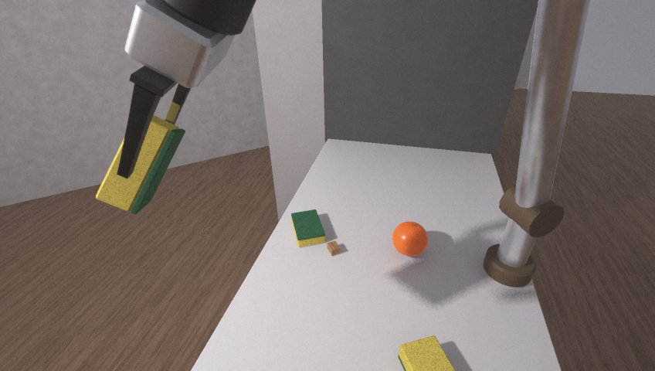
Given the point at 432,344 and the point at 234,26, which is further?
the point at 432,344

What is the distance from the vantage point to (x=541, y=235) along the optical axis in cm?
53.5

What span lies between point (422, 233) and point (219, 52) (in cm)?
49.0

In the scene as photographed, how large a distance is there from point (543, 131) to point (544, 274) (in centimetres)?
163.3

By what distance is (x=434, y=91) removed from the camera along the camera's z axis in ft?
3.147

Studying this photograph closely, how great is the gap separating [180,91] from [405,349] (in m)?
0.438

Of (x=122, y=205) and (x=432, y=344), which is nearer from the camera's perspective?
(x=122, y=205)

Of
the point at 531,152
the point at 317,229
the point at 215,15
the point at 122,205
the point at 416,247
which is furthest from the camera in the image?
the point at 317,229

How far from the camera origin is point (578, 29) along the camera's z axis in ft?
1.198

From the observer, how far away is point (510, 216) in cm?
55.3

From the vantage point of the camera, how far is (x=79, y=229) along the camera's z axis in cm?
211.1

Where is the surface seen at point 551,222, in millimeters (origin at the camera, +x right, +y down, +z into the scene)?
(350, 57, 524)

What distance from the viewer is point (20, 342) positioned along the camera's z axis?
1470mm

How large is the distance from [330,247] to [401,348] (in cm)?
24.1

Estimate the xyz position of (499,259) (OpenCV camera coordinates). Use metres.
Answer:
(0.310, 0.133, 0.604)

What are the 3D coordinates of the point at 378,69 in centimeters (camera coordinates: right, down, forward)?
(14.6, -33.5, 96.5)

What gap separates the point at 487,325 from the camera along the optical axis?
53.3 centimetres

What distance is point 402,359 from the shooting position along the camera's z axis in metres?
0.473

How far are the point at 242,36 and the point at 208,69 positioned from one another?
8.329 ft

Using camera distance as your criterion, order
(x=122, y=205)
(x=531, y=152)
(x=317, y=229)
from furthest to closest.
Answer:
(x=317, y=229)
(x=531, y=152)
(x=122, y=205)

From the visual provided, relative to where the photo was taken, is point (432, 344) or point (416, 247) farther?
point (416, 247)

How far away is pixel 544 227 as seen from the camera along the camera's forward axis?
1.727ft

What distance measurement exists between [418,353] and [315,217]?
34.7 cm
